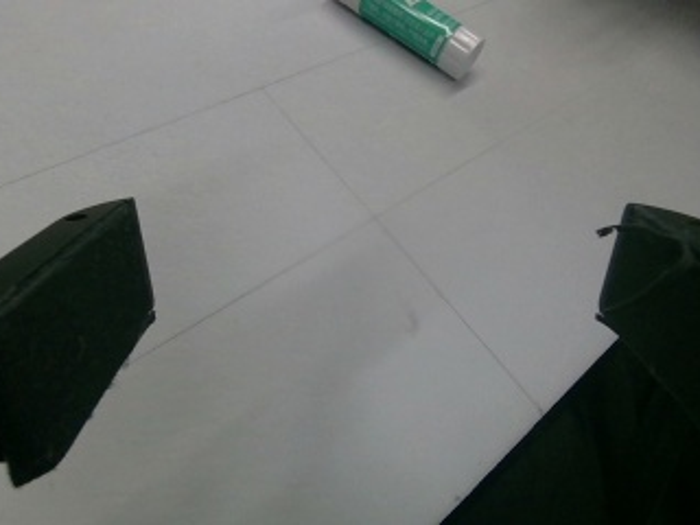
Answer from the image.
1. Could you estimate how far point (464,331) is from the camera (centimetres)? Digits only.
20.0
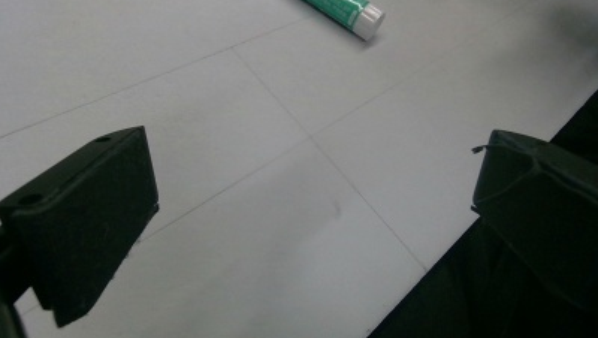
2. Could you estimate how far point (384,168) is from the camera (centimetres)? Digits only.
21.7
